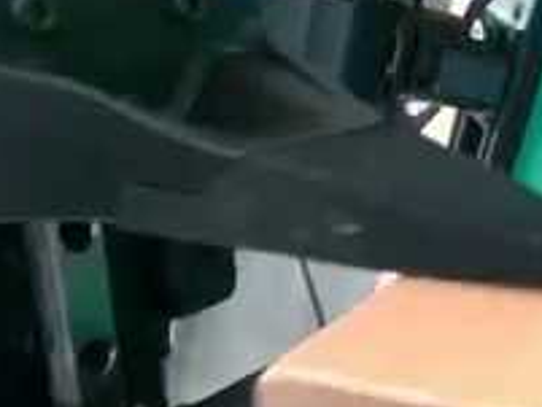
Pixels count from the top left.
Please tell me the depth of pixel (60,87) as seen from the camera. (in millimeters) I'd estimate 125 millimeters.
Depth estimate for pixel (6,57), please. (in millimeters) That's 132 millimeters.
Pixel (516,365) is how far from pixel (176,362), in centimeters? The distance is about 8.7 centimeters.
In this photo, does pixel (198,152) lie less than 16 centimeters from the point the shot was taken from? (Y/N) Y
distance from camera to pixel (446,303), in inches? It's 3.8 inches away.
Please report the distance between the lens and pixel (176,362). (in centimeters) The camera is 15.7 centimeters from pixel (176,362).
